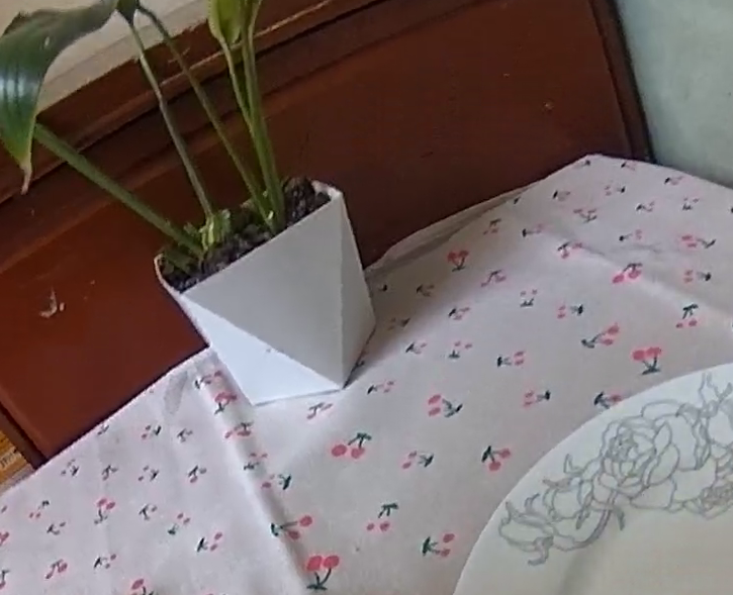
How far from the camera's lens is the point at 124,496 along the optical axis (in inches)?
14.21

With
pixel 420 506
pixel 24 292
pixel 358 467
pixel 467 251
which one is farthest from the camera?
pixel 467 251

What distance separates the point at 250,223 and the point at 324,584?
0.587ft

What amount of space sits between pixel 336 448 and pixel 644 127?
32.8 cm

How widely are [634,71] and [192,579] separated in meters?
0.418

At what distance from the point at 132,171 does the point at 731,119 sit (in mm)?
341

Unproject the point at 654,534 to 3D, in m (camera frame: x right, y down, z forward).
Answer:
(0.090, 0.071, 0.214)

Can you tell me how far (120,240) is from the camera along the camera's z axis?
0.401m

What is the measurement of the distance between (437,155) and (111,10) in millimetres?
274

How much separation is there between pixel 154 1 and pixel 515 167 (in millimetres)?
467

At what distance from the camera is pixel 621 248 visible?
36.9 centimetres

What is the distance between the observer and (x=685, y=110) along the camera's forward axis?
44.7 cm

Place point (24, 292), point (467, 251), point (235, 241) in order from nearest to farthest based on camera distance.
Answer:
1. point (235, 241)
2. point (24, 292)
3. point (467, 251)

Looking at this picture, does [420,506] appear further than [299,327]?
No

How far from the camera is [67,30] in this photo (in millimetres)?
184

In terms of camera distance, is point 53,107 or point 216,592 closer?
point 216,592

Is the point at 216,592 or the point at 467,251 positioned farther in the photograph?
the point at 467,251

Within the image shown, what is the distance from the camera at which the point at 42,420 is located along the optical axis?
42.0 centimetres

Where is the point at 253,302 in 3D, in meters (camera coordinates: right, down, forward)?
(-0.050, 0.002, 0.336)

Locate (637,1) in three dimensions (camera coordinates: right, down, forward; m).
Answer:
(0.168, -0.197, 0.435)

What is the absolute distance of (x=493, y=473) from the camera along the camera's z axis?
27.3 cm

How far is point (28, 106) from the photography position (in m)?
0.177

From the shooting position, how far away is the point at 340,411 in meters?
0.345
